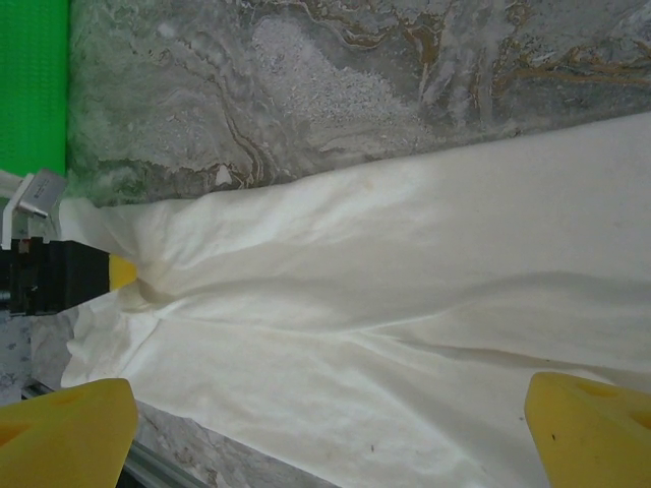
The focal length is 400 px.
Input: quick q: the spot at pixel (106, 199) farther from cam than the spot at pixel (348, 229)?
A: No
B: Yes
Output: B
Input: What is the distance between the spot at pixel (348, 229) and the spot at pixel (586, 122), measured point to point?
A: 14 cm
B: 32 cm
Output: A
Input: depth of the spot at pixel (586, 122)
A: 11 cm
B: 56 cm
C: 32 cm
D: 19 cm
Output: D
